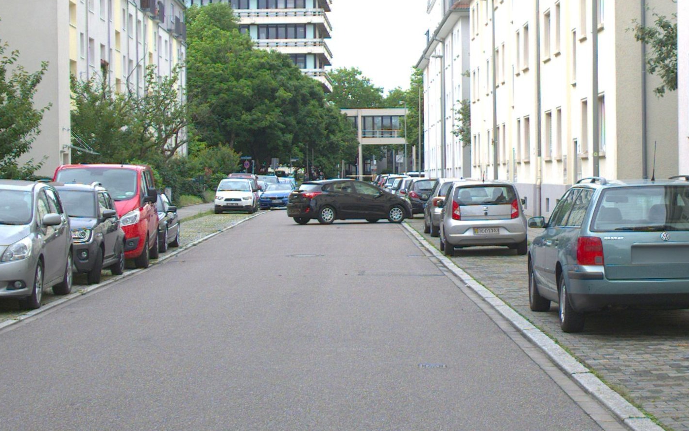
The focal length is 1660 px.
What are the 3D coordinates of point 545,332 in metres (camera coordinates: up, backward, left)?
(-1.13, -16.27, -1.97)

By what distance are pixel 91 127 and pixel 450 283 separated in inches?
1727

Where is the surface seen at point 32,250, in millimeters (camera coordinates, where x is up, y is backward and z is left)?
(-424, -20637, 3852)

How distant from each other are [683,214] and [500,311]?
3.69 m

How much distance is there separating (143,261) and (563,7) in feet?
72.0

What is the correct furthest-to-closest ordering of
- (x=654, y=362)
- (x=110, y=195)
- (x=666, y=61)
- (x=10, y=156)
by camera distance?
(x=10, y=156) > (x=666, y=61) > (x=110, y=195) > (x=654, y=362)

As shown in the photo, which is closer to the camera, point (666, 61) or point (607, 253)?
point (607, 253)

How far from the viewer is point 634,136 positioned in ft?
125

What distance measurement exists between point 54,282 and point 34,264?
2.56ft

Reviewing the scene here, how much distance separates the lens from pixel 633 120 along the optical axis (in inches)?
1503

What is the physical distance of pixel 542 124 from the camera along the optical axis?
56.3 metres

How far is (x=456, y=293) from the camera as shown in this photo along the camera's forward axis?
2193cm

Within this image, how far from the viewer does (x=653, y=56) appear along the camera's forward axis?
3813 cm

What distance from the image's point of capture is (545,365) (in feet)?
44.4

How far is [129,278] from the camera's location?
27691 millimetres

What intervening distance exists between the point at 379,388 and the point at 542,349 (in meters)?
3.22

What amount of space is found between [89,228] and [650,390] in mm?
15159

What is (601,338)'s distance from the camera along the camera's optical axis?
15597mm

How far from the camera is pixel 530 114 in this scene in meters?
59.2

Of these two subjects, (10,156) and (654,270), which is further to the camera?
(10,156)

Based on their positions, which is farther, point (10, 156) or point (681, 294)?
point (10, 156)

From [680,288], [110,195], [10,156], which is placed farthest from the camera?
[10,156]

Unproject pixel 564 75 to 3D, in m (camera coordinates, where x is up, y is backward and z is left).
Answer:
(4.24, -50.67, -6.72)
